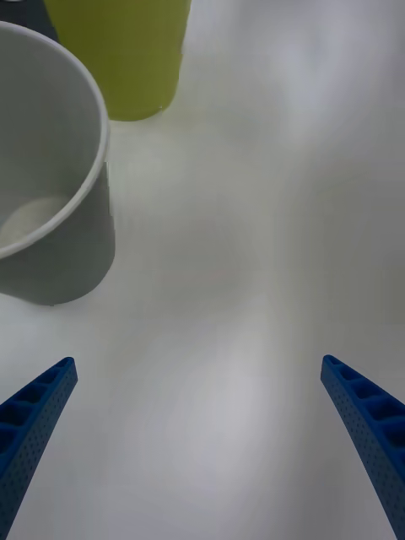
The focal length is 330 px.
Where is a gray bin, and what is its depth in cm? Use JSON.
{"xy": [51, 168], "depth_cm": 43.3}
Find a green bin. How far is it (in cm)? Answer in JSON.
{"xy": [117, 50], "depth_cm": 40.3}
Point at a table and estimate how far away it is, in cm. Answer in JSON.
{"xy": [270, 253], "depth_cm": 48.4}
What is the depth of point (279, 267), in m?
0.478
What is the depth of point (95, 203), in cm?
26.2
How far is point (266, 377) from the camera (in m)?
0.428
